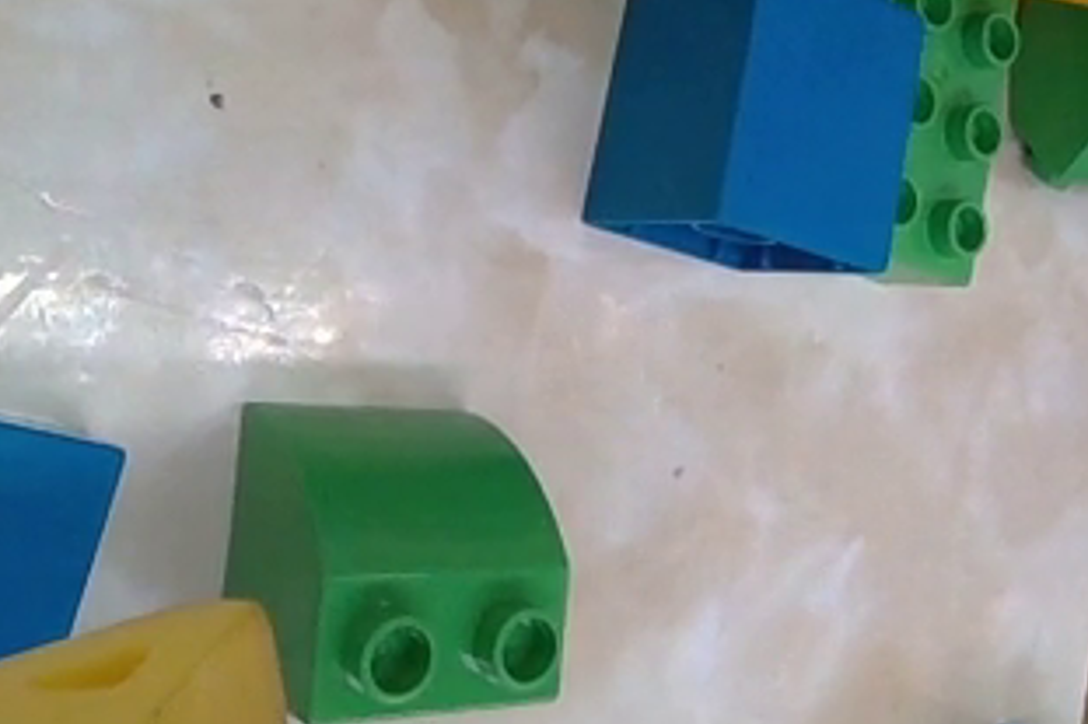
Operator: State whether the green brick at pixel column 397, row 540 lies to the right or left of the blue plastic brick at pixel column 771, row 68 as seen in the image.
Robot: Left.
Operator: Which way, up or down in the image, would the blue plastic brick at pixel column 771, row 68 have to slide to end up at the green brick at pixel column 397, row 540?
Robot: Down.
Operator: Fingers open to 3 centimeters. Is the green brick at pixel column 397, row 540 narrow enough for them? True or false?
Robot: False.
